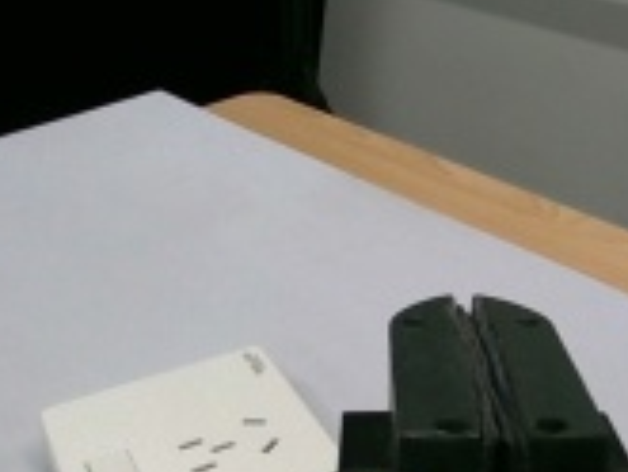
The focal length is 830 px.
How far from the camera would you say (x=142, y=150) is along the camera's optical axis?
55.0cm

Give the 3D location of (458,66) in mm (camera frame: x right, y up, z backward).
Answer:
(289, 335, -1661)

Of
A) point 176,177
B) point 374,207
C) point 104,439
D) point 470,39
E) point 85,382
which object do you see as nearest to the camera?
point 104,439

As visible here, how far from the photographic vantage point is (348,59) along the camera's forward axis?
1849 mm

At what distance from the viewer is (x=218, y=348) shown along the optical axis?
365 mm

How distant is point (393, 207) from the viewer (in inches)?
18.83

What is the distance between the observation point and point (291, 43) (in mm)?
1588

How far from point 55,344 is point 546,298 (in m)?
0.227

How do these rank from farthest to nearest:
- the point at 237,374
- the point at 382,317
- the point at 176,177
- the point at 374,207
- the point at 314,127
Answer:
the point at 314,127 > the point at 176,177 > the point at 374,207 > the point at 382,317 > the point at 237,374

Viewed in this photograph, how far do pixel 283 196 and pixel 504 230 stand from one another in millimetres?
133

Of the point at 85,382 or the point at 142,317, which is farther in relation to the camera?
the point at 142,317

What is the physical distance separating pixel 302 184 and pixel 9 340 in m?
0.199

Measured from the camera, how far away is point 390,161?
0.581 metres

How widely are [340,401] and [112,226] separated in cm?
19.2

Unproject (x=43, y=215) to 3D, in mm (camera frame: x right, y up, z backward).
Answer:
(-148, 10, -475)

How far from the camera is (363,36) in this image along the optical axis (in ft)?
5.900

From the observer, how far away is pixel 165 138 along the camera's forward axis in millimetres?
567

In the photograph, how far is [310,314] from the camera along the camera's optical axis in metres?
0.387

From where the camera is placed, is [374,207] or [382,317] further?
[374,207]

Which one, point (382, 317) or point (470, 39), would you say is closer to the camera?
point (382, 317)

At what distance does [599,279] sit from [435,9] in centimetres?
133.1

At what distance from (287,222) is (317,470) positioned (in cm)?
21.7

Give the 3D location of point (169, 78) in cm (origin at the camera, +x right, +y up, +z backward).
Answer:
(-23.1, 25.3, -139.9)
